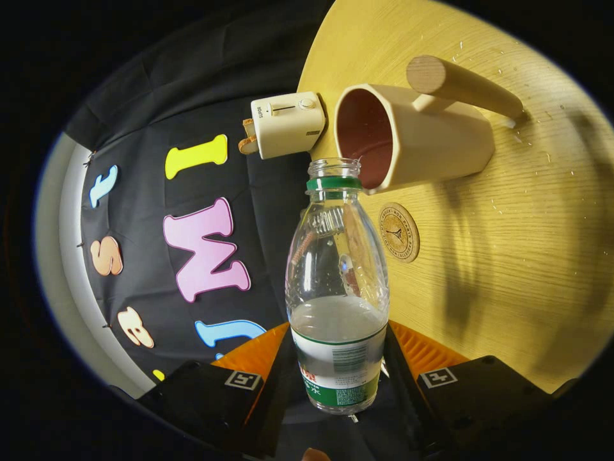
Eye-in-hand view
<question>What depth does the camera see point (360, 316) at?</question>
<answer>96 mm</answer>
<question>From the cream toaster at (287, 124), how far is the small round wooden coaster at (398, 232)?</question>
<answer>360 mm</answer>
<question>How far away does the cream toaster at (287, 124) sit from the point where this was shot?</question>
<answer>421 mm</answer>
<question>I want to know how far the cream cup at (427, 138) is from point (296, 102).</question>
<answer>419 mm</answer>
